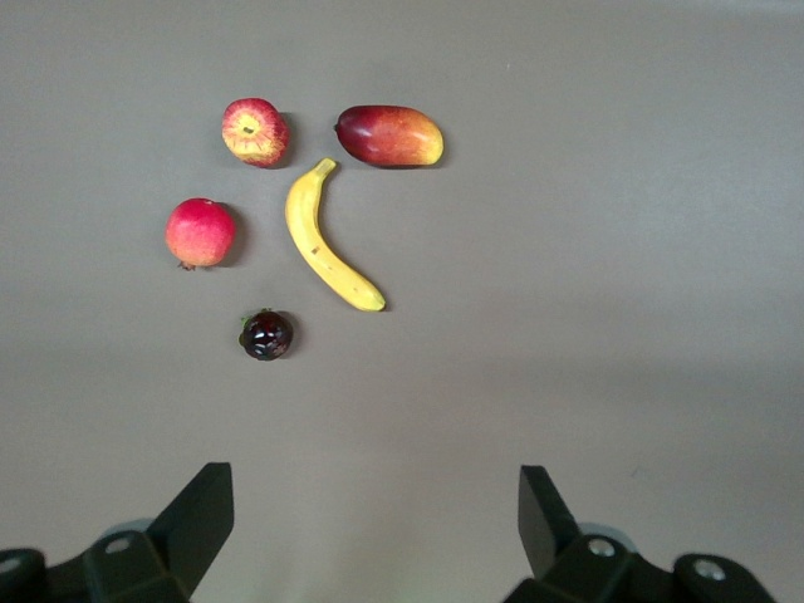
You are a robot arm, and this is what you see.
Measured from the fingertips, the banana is 43 centimeters away.
